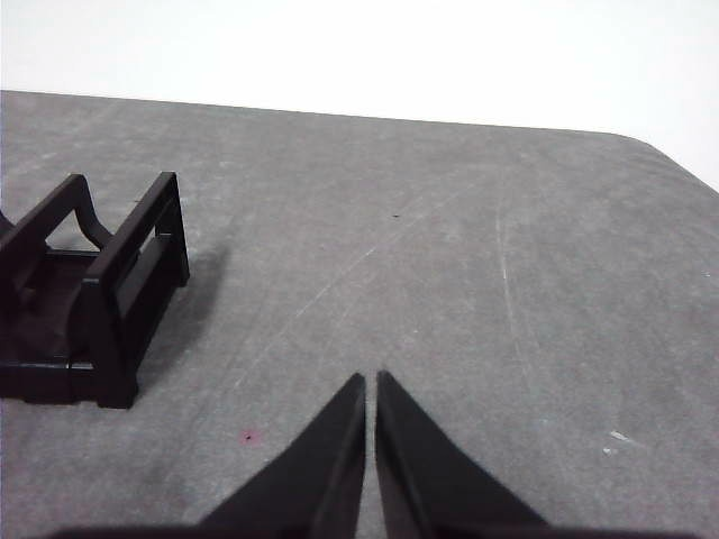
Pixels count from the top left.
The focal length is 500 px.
Prompt: Is pixel (173,83) more than 50 centimetres from where the picture was taken?
Response: Yes.

Prompt: Verify: pixel (56,448) has smaller depth from the camera than pixel (257,270).
Response: Yes.

Prompt: Please tell me the depth of pixel (110,417) as seen from the camera. Give it in centimeters. Roughly is fine.
Response: The camera depth at pixel (110,417) is 25 centimetres.

